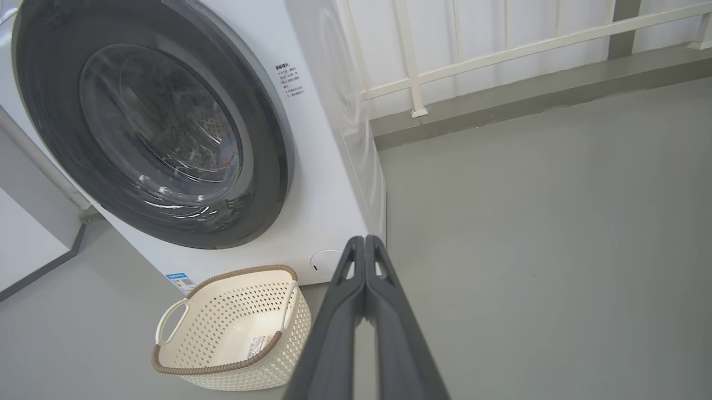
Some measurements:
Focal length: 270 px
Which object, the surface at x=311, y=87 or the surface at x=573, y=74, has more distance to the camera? the surface at x=573, y=74
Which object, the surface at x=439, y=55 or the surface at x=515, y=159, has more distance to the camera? the surface at x=439, y=55
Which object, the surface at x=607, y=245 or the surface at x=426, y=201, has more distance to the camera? the surface at x=426, y=201
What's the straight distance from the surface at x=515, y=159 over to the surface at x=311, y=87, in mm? roughly 721 mm
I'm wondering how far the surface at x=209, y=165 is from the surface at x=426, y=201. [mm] roughly 576 mm
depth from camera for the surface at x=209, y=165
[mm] roughly 572 mm
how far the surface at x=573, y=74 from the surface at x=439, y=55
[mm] roughly 534 mm
